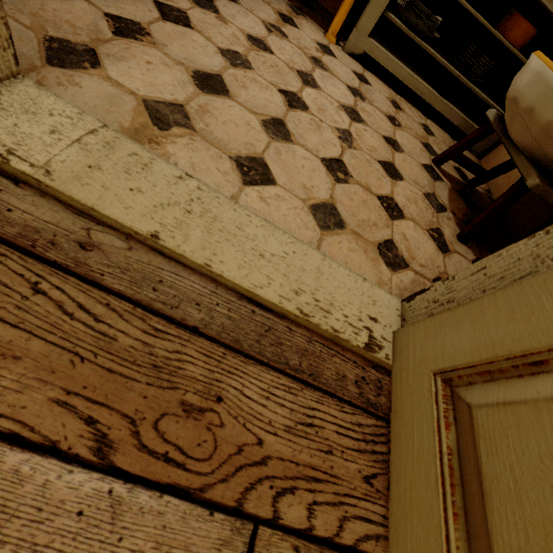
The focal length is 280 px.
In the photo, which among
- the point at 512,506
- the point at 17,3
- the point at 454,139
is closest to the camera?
the point at 512,506

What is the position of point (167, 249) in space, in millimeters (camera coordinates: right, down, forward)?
(-230, -57, 583)

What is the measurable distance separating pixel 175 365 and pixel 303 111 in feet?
3.78

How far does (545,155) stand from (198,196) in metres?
1.30

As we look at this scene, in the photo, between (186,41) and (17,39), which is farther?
(186,41)

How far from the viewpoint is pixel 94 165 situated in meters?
0.59

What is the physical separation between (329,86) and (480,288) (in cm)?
133

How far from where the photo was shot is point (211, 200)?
0.69 meters

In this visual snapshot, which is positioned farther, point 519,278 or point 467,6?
point 467,6

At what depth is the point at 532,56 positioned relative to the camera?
108 cm

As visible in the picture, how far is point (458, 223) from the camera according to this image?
1381 millimetres

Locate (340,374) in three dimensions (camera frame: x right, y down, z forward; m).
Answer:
(0.15, 0.23, 0.66)

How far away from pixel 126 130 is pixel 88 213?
29 centimetres

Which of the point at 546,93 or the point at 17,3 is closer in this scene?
the point at 17,3

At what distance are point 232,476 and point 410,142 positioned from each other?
1.83 metres

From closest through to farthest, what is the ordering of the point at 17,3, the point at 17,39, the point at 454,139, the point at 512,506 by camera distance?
the point at 512,506, the point at 17,39, the point at 17,3, the point at 454,139

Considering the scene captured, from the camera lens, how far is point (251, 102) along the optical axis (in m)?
1.04

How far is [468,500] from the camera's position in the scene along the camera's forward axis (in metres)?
0.44

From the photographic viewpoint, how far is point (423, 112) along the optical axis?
203 centimetres

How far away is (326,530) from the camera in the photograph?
49 centimetres

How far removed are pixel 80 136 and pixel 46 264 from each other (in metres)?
0.31

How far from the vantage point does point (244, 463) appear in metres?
0.48

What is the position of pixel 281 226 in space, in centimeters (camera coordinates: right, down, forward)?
(1, -14, 80)
